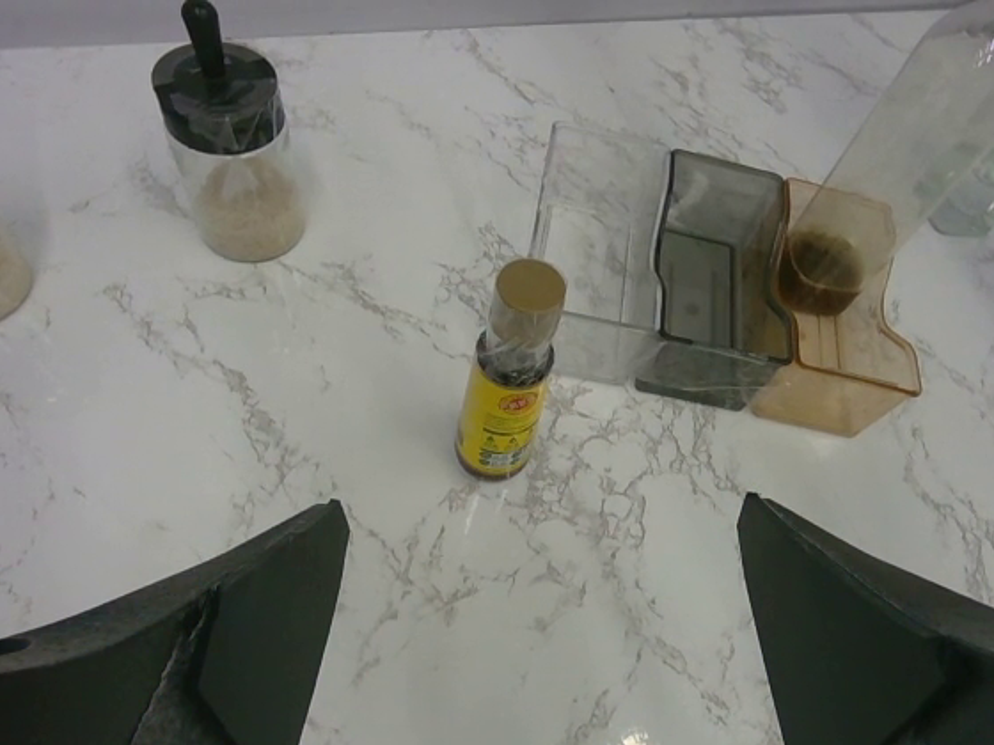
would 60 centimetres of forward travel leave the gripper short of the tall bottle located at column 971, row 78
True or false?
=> false
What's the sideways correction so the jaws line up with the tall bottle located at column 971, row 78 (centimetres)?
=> right by 21.4 centimetres
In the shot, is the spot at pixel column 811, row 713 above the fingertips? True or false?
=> false
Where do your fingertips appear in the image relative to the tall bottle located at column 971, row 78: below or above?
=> below
